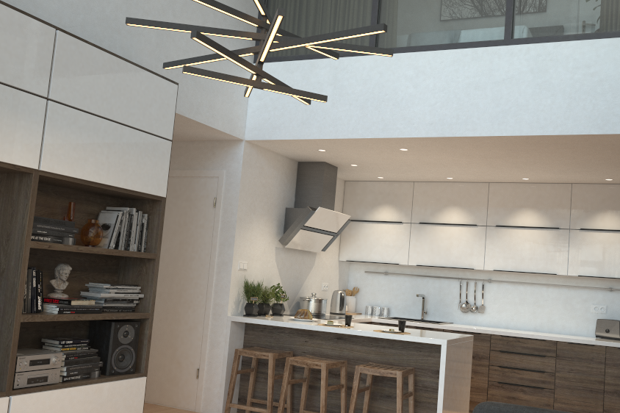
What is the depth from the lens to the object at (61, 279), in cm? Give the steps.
Edge pixels: (61, 263), (57, 298)
True span across the view ≈ 21.2 cm
Apparent span = sqrt((61 - 57)^2 + (298 - 263)^2) = 35 px
Focal length ≈ 650 px
Distance = focal length * true span / apparent span = 650 * 21.2 / 35 = 393.7 cm
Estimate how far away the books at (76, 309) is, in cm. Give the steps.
Edge pixels: (43, 308), (102, 310)
True span across the view ≈ 34.9 cm
Apparent span = sqrt((102 - 43)^2 + (310 - 308)^2) = 59 px
Distance = focal length * true span / apparent span = 650 * 34.9 / 59 = 384.5 cm
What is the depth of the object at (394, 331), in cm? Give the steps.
Edge pixels: (374, 330), (410, 333)
True span across the view ≈ 29.2 cm
Apparent span = sqrt((410 - 374)^2 + (333 - 330)^2) = 36 px
Distance = focal length * true span / apparent span = 650 * 29.2 / 36 = 527.2 cm
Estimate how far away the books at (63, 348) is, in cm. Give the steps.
Edge pixels: (42, 348), (90, 348)
True span across the view ≈ 29.2 cm
Apparent span = 90 - 42 = 48 px
Distance = focal length * true span / apparent span = 650 * 29.2 / 48 = 395.4 cm
